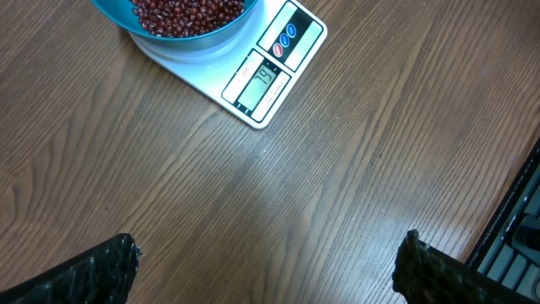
distance from fingertips to the bowl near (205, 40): 8.3 in
the scale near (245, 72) depth along approach from the jaw tips: 9.8 in
the scale height off gripper centerline, wrist view: up: 0.7 in
L/R offset from the jaws to the scale: left: 1.2 in
